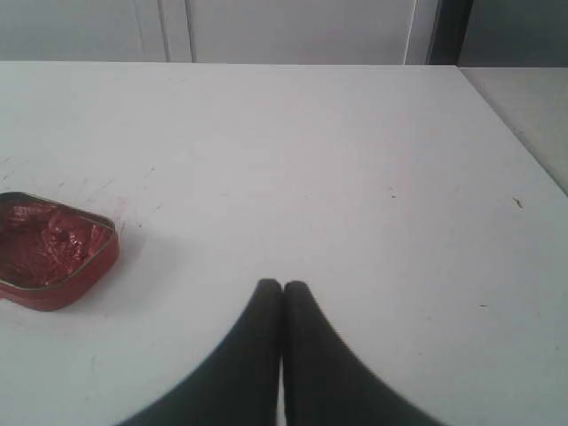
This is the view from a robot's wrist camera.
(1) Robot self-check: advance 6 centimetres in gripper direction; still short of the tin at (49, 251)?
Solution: yep
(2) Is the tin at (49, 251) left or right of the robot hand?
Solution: left
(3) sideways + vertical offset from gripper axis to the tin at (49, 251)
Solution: left by 11.5 centimetres and down by 3.1 centimetres
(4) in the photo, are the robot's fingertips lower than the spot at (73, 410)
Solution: nope
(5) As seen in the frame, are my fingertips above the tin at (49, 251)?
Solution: nope
